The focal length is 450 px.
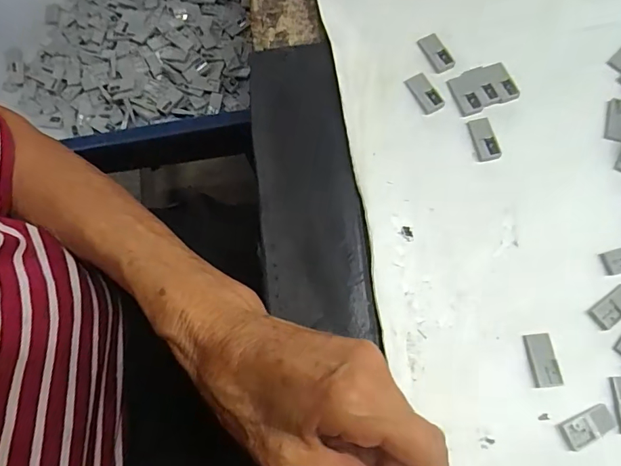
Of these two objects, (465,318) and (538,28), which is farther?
(538,28)

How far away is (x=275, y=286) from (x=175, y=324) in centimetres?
6.2

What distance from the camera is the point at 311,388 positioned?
16.5cm

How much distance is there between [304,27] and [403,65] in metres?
0.075

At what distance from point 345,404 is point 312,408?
0.040ft

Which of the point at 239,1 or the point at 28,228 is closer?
the point at 28,228

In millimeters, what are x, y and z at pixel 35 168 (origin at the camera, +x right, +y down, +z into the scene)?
(-152, -36, 257)

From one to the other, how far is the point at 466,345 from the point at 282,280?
0.352 ft

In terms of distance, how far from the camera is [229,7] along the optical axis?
0.513m

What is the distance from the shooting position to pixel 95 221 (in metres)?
0.239

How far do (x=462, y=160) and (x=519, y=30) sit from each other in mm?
106

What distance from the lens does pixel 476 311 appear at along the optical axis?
0.249m

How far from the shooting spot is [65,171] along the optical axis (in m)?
0.262

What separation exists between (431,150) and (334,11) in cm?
12.7

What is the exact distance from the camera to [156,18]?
50.8cm

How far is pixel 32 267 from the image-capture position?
0.241m

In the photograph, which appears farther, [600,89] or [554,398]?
[600,89]

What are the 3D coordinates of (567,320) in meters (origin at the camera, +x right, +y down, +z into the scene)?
(0.143, 0.049, 0.242)

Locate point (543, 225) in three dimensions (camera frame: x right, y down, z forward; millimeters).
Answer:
(140, -4, 261)

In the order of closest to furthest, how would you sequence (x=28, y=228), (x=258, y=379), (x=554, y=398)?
1. (x=258, y=379)
2. (x=554, y=398)
3. (x=28, y=228)

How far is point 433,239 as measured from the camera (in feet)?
0.859

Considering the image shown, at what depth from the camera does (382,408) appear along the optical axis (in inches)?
6.34

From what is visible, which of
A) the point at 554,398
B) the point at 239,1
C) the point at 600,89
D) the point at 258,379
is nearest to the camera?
the point at 258,379
